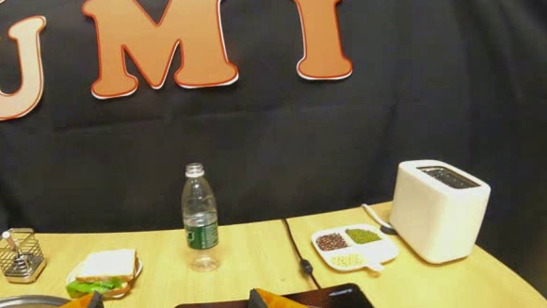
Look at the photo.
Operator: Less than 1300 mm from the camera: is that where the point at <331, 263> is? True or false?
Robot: True.
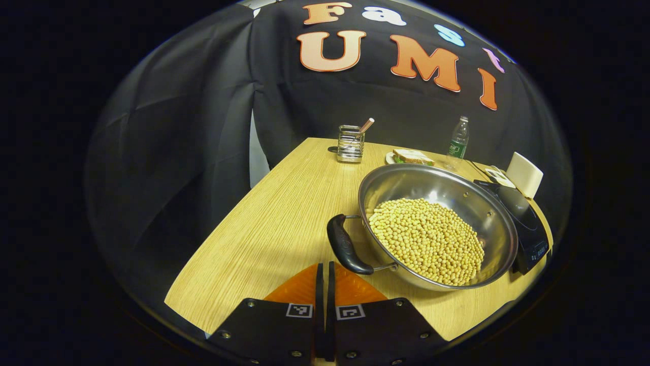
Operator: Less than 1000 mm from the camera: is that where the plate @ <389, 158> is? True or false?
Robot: True.
